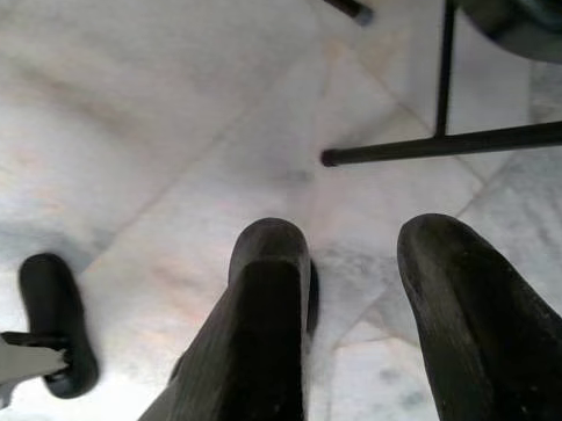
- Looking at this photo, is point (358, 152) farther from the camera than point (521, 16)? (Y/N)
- Y
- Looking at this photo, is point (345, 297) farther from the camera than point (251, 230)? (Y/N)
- Y
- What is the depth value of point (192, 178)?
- 25.5 inches
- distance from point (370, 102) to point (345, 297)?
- 10.8 inches
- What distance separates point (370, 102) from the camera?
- 25.5 inches
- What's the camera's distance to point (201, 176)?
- 25.5 inches
